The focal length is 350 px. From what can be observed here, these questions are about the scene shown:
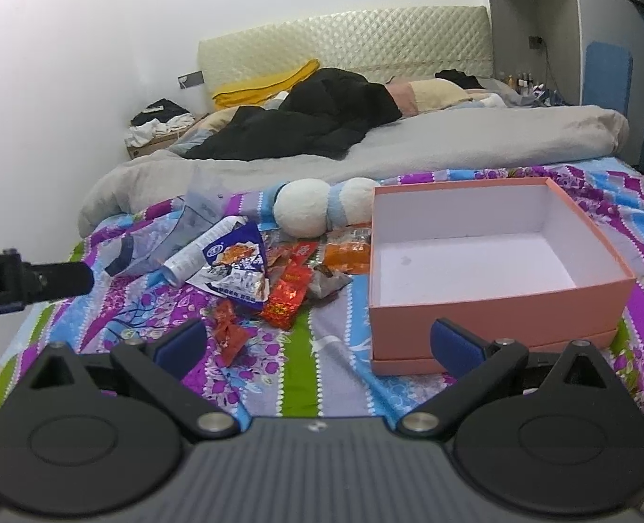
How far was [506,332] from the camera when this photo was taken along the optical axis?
352 millimetres

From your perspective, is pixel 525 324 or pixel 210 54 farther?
pixel 210 54

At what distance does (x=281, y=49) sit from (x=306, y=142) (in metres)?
1.229

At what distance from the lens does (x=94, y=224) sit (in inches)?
38.87

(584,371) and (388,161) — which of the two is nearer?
(584,371)

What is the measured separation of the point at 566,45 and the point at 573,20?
0.190 m

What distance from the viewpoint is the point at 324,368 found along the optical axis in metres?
0.451

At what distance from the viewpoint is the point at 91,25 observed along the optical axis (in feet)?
4.281

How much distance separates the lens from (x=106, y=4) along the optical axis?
139.3cm

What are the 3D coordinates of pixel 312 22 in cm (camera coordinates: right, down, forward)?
(-5.2, -139.2, 169.9)

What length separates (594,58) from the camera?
1210 millimetres

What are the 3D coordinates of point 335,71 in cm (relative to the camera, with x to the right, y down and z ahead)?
(4.9, -65.3, 107.9)

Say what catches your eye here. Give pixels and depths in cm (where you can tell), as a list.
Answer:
- striped floral quilt [304, 361]: 46.5 cm
- crumpled clear bag [158, 239]
- blue-and-white bag [238, 272]: 57.4 cm
- white tube [197, 255]: 66.2 cm

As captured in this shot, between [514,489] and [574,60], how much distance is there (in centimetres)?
230.8

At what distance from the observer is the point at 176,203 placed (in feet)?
2.763

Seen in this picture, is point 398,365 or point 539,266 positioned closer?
point 398,365

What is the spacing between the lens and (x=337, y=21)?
5.548 feet

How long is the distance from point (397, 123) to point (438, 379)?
927mm
